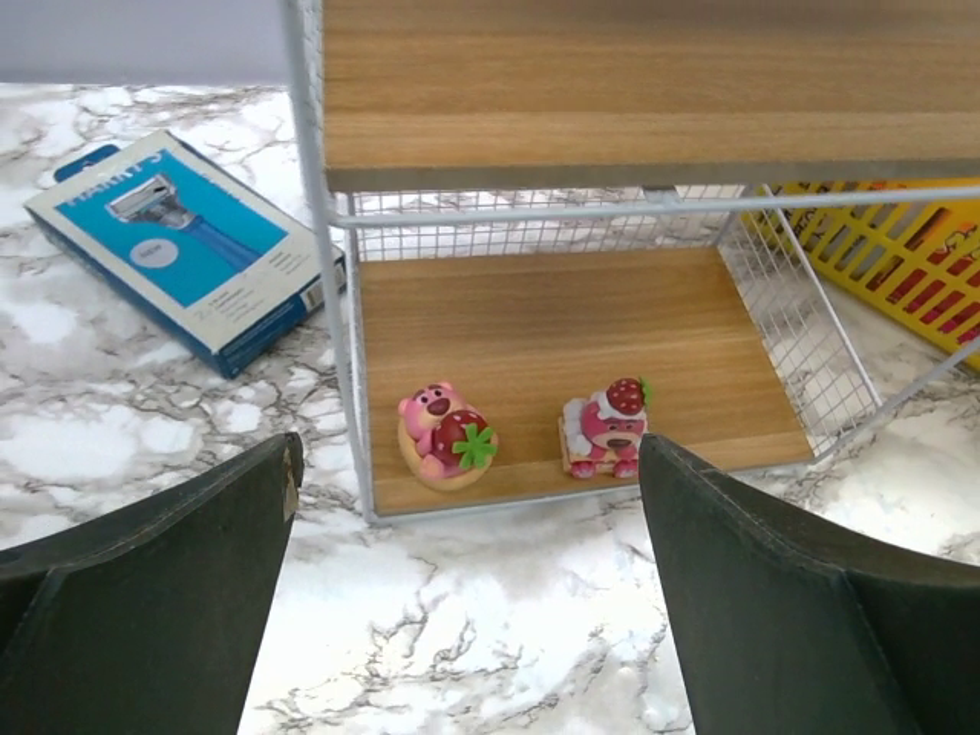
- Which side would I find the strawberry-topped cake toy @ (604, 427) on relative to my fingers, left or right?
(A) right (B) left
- A
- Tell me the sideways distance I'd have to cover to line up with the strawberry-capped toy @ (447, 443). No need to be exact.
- 18 millimetres left
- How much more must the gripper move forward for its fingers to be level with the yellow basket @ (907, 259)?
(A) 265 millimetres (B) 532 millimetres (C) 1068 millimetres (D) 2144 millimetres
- A
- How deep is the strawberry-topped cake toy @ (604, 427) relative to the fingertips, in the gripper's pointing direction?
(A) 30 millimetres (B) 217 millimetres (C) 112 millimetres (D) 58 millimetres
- C
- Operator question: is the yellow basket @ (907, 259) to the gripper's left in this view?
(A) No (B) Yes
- A
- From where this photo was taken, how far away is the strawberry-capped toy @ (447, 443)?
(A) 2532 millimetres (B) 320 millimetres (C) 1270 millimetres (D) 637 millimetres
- B
